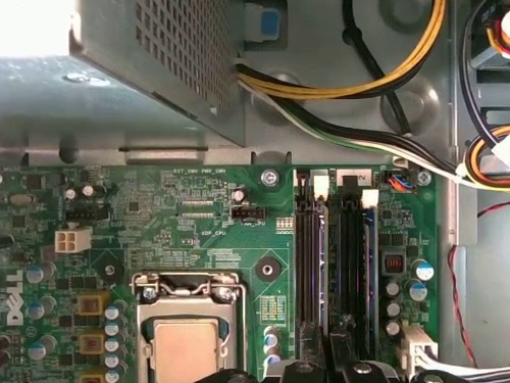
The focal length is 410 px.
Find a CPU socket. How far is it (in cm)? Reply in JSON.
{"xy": [184, 346], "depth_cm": 18.5}
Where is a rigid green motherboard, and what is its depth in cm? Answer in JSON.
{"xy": [180, 207], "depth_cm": 19.1}
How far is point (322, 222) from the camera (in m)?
0.18
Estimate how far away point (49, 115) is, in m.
0.10
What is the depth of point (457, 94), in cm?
19.7
